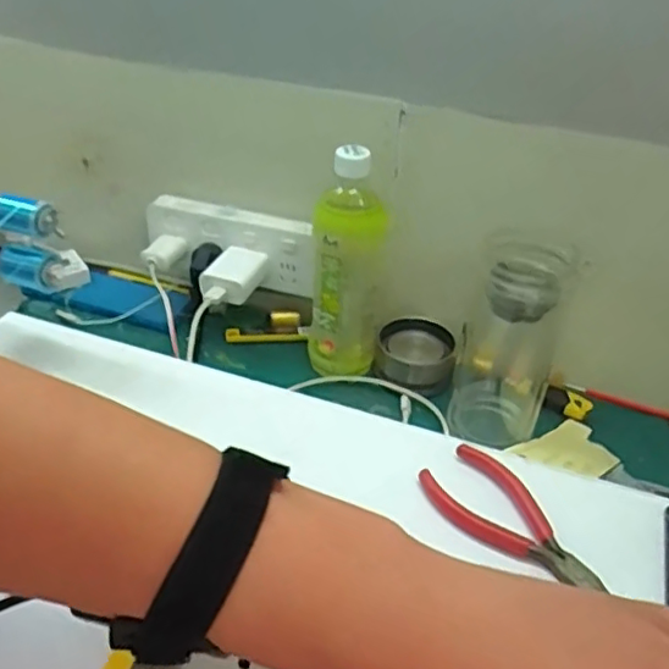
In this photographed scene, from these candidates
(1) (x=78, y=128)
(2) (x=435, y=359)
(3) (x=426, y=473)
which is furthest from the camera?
(1) (x=78, y=128)

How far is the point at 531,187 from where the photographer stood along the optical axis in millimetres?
595

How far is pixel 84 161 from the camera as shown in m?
0.76

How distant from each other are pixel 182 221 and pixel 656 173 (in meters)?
0.43

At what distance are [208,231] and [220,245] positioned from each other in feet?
0.06

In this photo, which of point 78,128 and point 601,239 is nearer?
point 601,239

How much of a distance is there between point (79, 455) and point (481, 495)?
9.34 inches

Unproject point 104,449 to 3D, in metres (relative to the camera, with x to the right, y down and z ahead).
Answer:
(-0.079, 0.040, 0.243)

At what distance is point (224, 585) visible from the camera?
0.23 m

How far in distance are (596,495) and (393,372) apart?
0.29m

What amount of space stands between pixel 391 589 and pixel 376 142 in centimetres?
46.4

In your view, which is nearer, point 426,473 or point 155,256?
point 426,473

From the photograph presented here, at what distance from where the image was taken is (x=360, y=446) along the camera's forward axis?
0.43 metres

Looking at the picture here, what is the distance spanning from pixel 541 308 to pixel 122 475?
0.38m

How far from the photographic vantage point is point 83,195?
789mm

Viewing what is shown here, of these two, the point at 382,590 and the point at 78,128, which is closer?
the point at 382,590

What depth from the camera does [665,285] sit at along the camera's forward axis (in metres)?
0.61

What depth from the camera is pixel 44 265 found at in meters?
0.44

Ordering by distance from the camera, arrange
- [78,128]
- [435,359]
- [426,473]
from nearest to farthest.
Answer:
[426,473] < [435,359] < [78,128]

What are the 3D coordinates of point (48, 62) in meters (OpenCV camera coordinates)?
(-0.281, -0.267, 0.693)

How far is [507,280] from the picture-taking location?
0.53 meters

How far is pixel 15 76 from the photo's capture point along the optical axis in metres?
0.72

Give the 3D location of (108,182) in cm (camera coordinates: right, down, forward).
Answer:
(-24.6, -16.5, 76.7)
